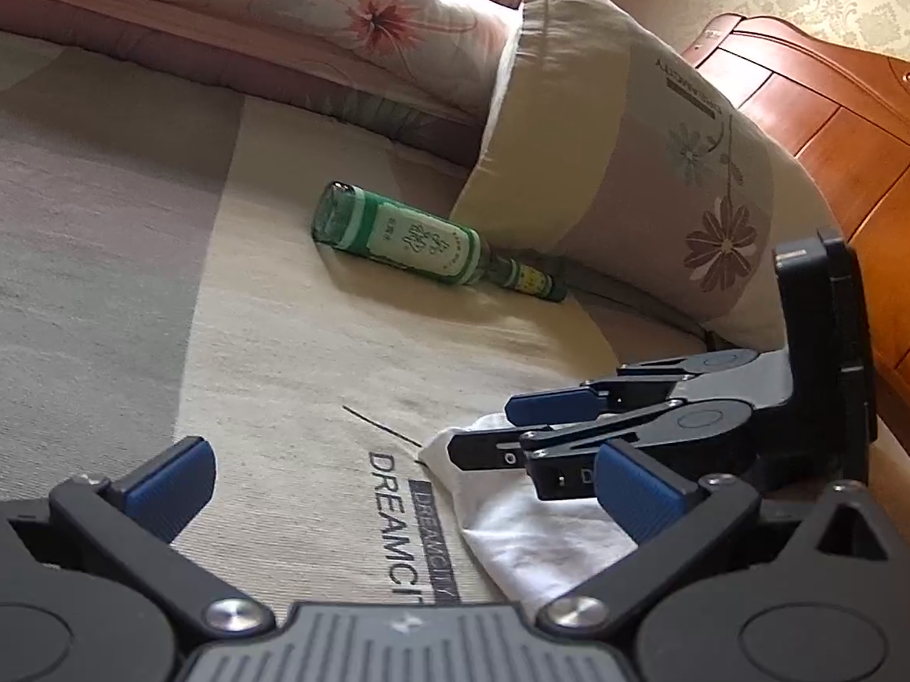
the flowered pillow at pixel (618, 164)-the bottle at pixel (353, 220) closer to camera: bottle
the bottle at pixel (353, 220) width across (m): 0.047
